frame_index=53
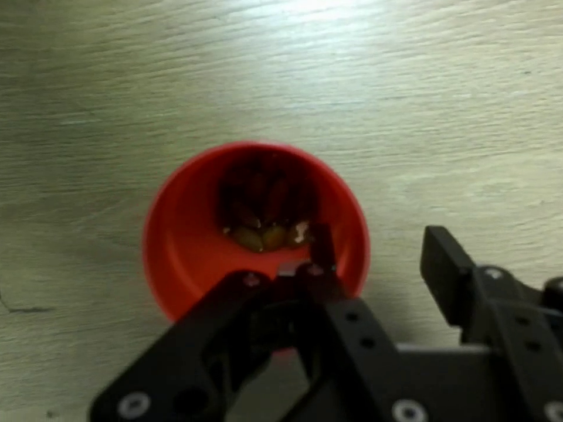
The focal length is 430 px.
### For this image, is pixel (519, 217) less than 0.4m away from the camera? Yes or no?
Yes

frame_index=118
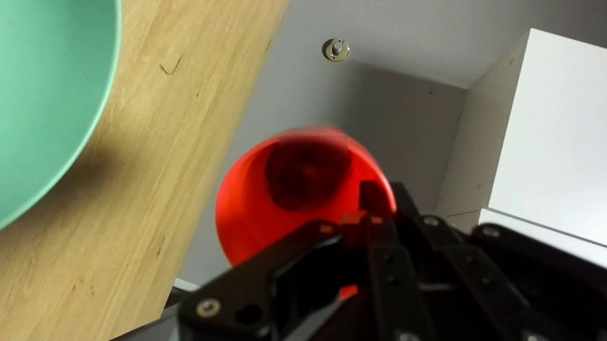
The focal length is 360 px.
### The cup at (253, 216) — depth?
Approximately 0.194m

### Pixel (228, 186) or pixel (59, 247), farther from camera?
Pixel (59, 247)

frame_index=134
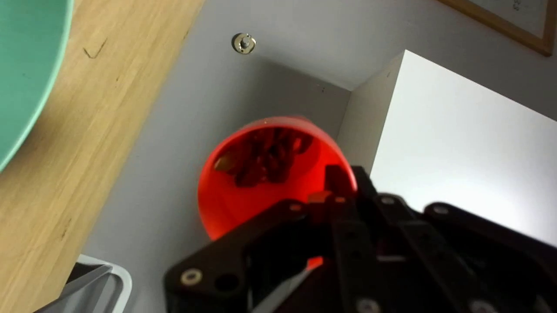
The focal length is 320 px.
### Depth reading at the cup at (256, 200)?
Approximately 0.199m

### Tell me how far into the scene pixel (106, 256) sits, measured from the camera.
Approximately 0.841m

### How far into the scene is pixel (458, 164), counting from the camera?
Approximately 0.767m

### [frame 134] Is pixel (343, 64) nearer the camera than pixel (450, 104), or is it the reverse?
Pixel (450, 104)

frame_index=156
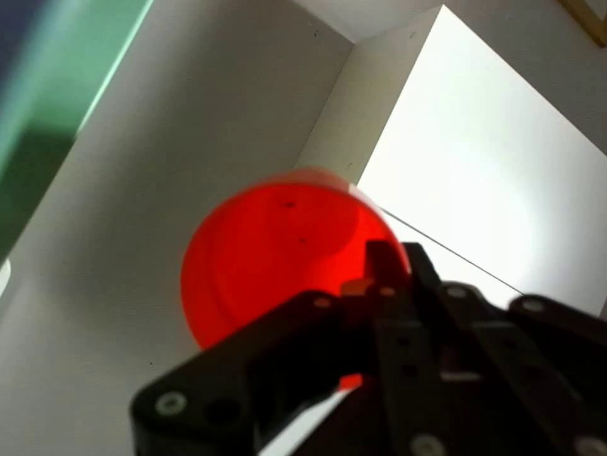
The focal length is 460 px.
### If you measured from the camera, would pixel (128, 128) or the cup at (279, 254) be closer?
The cup at (279, 254)

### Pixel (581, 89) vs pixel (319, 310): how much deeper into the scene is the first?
Approximately 1.359m

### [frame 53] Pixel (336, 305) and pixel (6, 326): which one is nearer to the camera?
Pixel (336, 305)

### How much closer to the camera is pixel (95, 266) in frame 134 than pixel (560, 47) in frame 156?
0.663m

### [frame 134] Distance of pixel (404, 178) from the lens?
Approximately 0.728m

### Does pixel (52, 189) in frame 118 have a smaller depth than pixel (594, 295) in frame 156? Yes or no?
Yes

